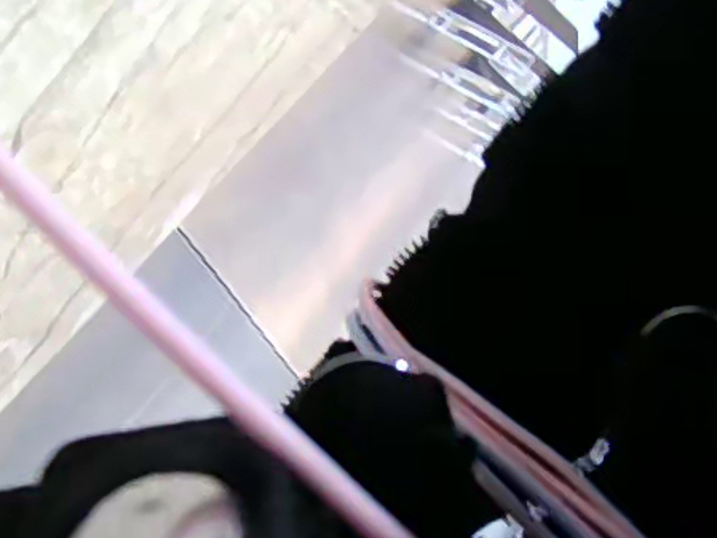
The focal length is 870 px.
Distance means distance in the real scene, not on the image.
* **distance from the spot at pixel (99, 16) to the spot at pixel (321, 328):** 29.6 cm.
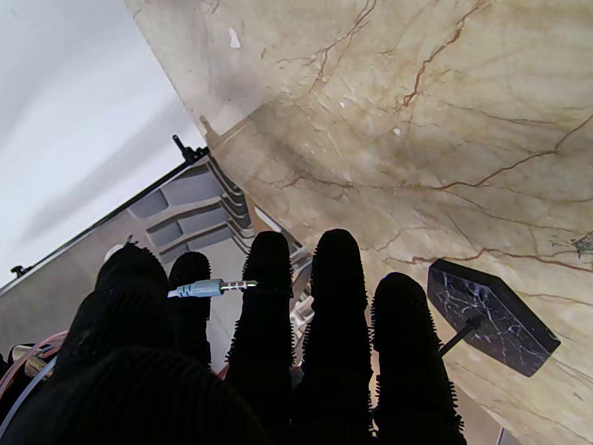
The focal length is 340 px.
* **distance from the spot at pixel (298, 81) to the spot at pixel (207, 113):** 37.9 cm.
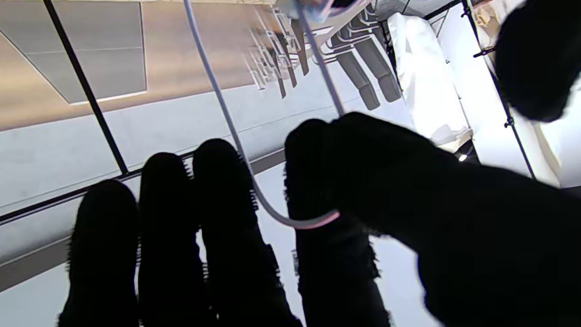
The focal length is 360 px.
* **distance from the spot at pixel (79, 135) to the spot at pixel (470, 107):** 529.5 cm.
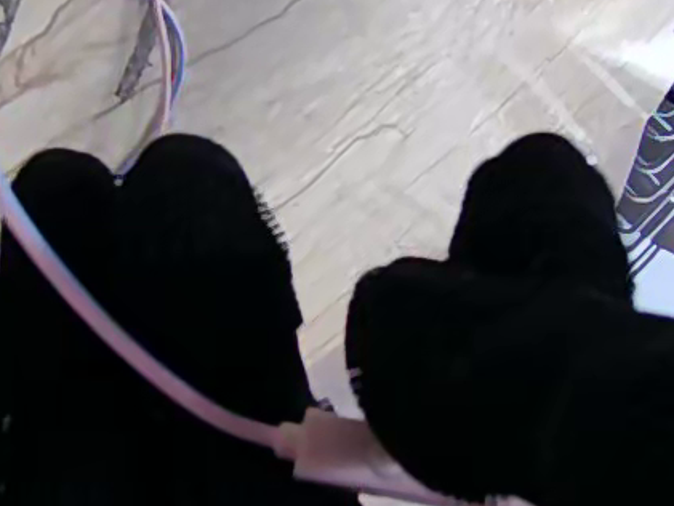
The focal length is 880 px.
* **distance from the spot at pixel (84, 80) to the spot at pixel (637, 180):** 101.2 cm.
